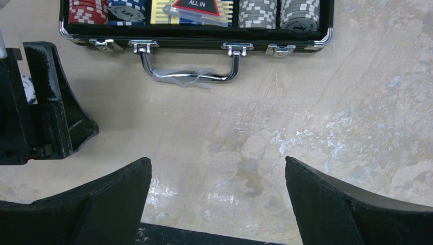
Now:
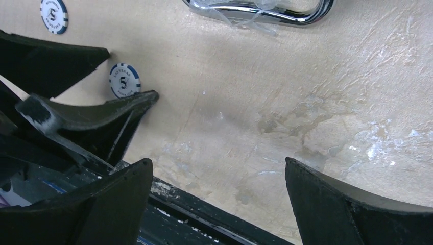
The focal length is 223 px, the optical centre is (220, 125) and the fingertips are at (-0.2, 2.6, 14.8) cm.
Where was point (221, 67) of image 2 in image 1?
[177, 113]
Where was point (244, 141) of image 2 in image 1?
[201, 163]
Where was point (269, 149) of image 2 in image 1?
[220, 165]
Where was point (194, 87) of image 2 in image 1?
[158, 130]
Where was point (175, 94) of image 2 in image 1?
[142, 138]
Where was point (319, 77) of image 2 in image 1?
[241, 110]
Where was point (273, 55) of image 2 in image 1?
[210, 101]
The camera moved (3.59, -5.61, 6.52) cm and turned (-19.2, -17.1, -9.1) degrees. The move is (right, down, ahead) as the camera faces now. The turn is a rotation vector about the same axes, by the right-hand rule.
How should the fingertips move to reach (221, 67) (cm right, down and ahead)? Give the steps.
In image 1: (177, 113)
Lens distortion: small
Without the rotation = (177, 113) rotated by (19.2, 17.1, 9.1) degrees = (253, 32)
Shift in y = 32 - 67 = -35 px
Pixels from centre = 32 - 125 = -93 px
Depth = (focal length · move down - pixels from centre · move ahead) / shift = (223 · (-5.61) - (-93) · 6.52) / (-35) = (-1251.03 - (-606.36)) / (-35) = -644.67 / (-35) = 18.4 cm
Right of the camera = (x - centre x) · depth / focal length = (221 - 220) · 18.4 / 223 = 0.1 cm
Down from the camera = (y - centre y) · depth / focal length = (67 - 125) · 18.4 / 223 = -4.8 cm
Offset = (right, down, depth) - fingertips = (0.1, -4.8, 18.4) - (-0.2, 2.6, 14.8) = (0.3, -7.4, 3.6) cm
Between the fingers? no
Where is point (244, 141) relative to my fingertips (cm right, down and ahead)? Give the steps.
In image 1: (201, 163)
Lens distortion: small
Without the rotation = (201, 163) rotated by (19.2, 17.1, 9.1) degrees = (269, 89)
Shift in y = 89 - 141 = -52 px
Pixels from centre = 89 - 125 = -36 px
Depth = (focal length · move down - pixels from centre · move ahead) / shift = (223 · (-5.61) - (-36) · 6.52) / (-52) = (-1251.03 - (-234.72)) / (-52) = -1016.31 / (-52) = 19.5 cm
Right of the camera = (x - centre x) · depth / focal length = (244 - 220) · 19.5 / 223 = 2.1 cm
Down from the camera = (y - centre y) · depth / focal length = (141 - 125) · 19.5 / 223 = 1.4 cm
Offset = (right, down, depth) - fingertips = (2.1, 1.4, 19.5) - (-0.2, 2.6, 14.8) = (2.3, -1.2, 4.7) cm
Between the fingers? no
